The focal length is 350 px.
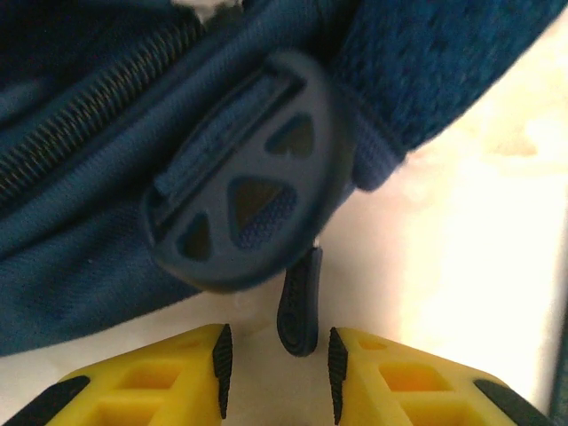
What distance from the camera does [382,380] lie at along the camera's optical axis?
6.4cm

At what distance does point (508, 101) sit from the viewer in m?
0.095

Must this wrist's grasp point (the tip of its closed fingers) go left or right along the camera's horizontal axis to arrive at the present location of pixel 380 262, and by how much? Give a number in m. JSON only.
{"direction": "right", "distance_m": 0.027}

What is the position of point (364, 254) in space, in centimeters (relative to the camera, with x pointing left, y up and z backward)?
(-2.4, -1.0, -9.6)

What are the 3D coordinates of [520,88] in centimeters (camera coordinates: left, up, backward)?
(-6.7, 3.5, -9.5)

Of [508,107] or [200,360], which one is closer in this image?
[200,360]

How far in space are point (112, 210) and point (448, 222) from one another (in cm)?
8.4

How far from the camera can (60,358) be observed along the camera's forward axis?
10.0 centimetres

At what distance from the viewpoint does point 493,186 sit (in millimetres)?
95

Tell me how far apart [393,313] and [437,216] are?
2.9 centimetres

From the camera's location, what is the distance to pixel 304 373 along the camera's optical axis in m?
0.097

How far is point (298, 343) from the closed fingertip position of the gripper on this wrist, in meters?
0.005

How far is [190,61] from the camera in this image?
0.193 feet

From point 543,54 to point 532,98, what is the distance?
1.2 cm

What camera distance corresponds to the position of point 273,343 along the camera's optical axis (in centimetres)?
9.8

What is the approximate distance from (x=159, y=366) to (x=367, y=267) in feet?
0.188

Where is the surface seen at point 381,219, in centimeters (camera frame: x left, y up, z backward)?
(-2.8, -0.1, -9.6)

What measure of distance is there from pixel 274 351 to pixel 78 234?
59 millimetres

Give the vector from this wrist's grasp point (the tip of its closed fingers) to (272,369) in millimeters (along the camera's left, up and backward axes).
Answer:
(3, -9, -3)

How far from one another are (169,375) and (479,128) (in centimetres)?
10.0

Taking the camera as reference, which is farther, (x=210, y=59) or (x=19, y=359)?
(x=19, y=359)

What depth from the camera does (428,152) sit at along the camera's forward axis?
96mm

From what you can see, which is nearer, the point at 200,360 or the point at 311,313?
the point at 200,360

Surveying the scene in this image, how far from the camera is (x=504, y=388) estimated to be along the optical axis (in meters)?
0.062
